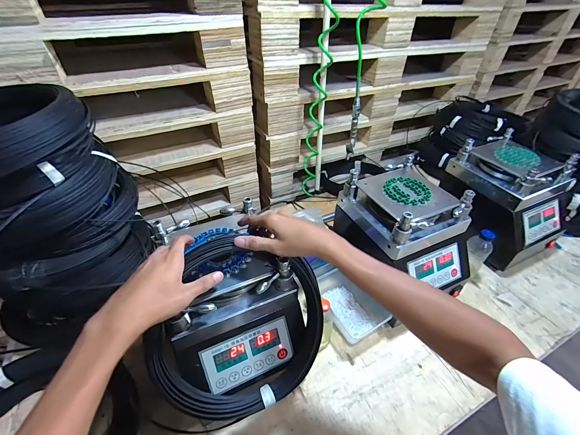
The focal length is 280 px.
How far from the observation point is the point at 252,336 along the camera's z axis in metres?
0.476

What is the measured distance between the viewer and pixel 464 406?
55.9 cm

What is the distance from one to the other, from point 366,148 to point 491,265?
671mm

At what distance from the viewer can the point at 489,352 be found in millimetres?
315

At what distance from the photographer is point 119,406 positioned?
476 millimetres

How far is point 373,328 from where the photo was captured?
26.09 inches

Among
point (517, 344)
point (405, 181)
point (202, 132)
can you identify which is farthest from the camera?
point (202, 132)

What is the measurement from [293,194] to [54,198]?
2.639ft

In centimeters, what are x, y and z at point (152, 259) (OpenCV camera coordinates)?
(-18.6, 5.7, 37.3)

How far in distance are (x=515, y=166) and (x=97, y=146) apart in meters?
1.055

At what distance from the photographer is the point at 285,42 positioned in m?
0.830

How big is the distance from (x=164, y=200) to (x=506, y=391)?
3.023 ft

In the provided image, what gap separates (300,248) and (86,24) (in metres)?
0.713

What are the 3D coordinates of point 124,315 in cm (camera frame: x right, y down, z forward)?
(-18.3, 10.7, 30.4)

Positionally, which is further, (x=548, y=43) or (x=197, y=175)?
(x=548, y=43)

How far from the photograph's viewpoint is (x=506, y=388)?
283 millimetres

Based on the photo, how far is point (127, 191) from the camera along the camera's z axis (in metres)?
0.646

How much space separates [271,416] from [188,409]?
198 millimetres

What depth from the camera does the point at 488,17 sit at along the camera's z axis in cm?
111.1

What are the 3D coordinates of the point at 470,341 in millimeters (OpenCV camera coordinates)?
(212, 146, 324)

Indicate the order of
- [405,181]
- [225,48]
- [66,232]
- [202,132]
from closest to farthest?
[66,232], [405,181], [225,48], [202,132]

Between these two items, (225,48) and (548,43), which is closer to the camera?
(225,48)

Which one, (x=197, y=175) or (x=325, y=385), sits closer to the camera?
(x=325, y=385)
